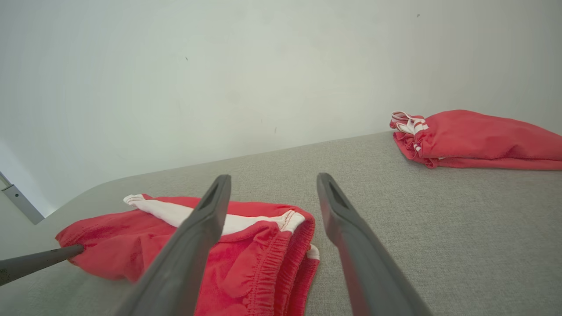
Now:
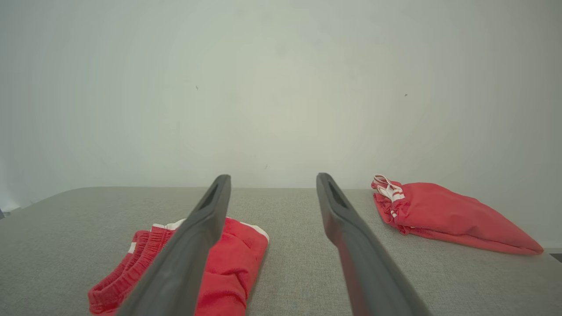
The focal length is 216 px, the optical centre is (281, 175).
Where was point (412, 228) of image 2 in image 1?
[440, 159]
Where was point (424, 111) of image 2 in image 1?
[442, 30]
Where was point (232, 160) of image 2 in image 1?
[238, 129]
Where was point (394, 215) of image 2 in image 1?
[418, 148]
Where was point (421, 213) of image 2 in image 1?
[450, 141]
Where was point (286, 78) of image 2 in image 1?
[277, 24]
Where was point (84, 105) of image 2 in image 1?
[85, 103]
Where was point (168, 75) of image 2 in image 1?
[155, 51]
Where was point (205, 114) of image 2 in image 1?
[201, 86]
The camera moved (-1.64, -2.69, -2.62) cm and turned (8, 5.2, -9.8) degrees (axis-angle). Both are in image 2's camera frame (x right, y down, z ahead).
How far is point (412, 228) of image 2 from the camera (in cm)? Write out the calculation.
Match in image 1: (440, 159)
Lens distortion: small
Without the rotation = (440, 159) rotated by (-8, -5.2, 9.8) degrees = (411, 213)
Shift in y = 213 − 228 = -15 px
Pixels from centre = 213 − 175 = 38 px
Depth = (focal length × move down − pixels from centre × move ahead) ÷ shift = (216 × (-2.69) − 38 × (-2.62)) ÷ (-15) = (-581.04 − (-99.56)) ÷ (-15) = -481.48 ÷ (-15) = 32.1 cm
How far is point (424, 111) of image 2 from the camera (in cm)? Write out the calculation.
Match in image 1: (442, 30)
Lens distortion: too large to triangulate
Depth by eye ≈ 57.5 cm
